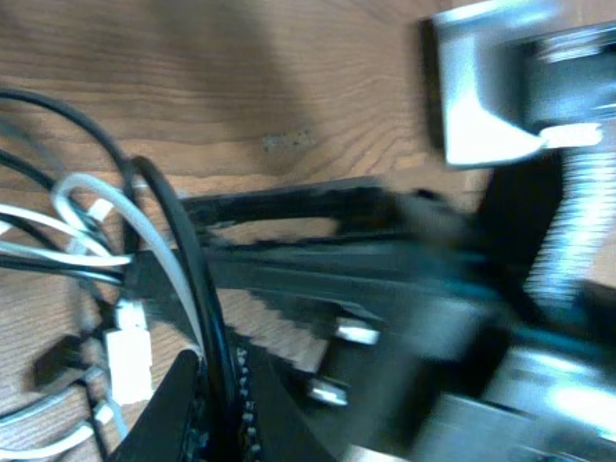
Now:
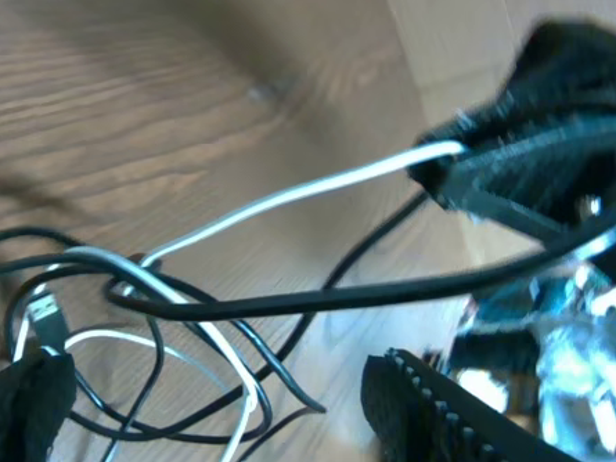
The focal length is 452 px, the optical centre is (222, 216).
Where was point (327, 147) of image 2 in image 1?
hidden
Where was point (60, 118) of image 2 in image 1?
[35, 105]
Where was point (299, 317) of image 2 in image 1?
hidden
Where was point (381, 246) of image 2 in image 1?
hidden
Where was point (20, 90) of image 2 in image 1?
[0, 65]
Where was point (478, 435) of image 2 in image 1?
on the gripper
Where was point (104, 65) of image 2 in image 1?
[106, 67]
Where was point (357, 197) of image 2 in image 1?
hidden
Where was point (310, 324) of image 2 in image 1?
hidden
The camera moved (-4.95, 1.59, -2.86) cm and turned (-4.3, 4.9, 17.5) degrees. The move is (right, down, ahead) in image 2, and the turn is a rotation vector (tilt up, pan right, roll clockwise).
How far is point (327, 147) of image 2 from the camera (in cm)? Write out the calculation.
In image 1: hidden, so can't triangulate
Estimated depth ≈ 53.8 cm
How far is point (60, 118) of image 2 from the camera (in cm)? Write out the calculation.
In image 1: (35, 105)
Lens distortion: small
With the camera's turn undone = (35, 105) rotated by (4.3, -4.9, -17.5) degrees = (-47, 135)
Parallax in x = -47 − 60 = -107 px
Pixels from centre = -47 − 222 = -269 px
Depth = (focal length × move right − pixels from centre × move ahead) / parallax = (452 × (-4.95) − (-269) × (-2.86)) / (-107) = (-2237.4 − 769.34) / (-107) = -3006.74 / (-107) = 28.1 cm
